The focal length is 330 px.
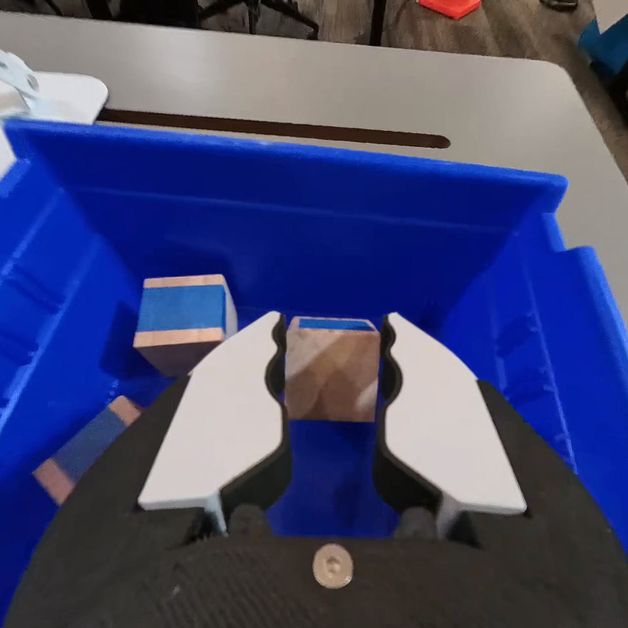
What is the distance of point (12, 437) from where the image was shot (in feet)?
0.433

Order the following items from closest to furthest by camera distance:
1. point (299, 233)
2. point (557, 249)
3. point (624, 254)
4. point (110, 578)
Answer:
point (110, 578) → point (557, 249) → point (299, 233) → point (624, 254)

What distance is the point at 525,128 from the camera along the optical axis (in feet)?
1.053

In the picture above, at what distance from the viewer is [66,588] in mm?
51

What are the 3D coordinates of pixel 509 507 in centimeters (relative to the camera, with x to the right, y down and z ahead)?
(3.7, 3.7, 5.8)

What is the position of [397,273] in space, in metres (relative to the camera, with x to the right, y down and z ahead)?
(0.045, -0.021, 0.175)

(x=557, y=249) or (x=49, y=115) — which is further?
(x=49, y=115)

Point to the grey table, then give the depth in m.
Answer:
[368,79], 0.359 m

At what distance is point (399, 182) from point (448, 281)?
0.066 m

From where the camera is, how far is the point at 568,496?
59mm

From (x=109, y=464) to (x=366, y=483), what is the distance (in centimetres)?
12.5

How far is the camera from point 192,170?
0.142 metres

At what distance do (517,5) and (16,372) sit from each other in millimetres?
3258

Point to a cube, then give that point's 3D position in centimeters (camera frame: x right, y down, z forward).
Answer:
(88, 449), at (-8.7, 5.3, 13.3)

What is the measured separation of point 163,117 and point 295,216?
241 millimetres

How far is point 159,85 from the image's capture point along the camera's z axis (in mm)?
343

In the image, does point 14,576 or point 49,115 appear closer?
point 14,576

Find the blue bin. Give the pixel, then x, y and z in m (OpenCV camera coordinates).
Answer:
(281, 213), at (-0.014, -0.044, 0.154)

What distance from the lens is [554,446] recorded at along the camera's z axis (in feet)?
0.335

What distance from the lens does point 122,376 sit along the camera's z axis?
0.190 metres
